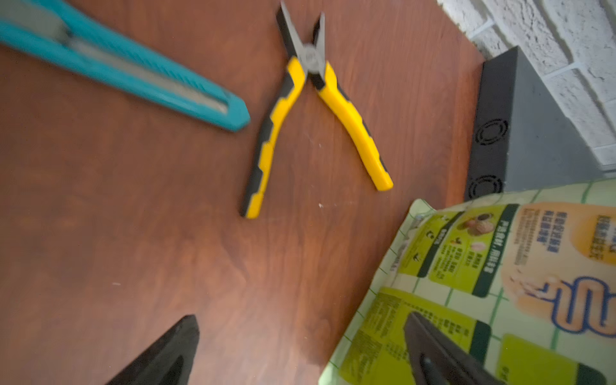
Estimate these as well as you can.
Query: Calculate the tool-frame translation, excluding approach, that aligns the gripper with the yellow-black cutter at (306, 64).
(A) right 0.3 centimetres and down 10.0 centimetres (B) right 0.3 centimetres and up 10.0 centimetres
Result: (B) right 0.3 centimetres and up 10.0 centimetres
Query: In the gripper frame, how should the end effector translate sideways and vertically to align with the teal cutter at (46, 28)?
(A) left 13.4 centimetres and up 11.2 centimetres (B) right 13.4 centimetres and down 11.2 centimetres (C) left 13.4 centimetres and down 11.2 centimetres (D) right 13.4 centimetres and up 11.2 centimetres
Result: (A) left 13.4 centimetres and up 11.2 centimetres
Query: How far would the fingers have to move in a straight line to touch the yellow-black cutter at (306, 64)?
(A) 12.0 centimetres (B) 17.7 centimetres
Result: (B) 17.7 centimetres
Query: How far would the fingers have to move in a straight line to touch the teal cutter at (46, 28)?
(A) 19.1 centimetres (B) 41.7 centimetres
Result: (A) 19.1 centimetres
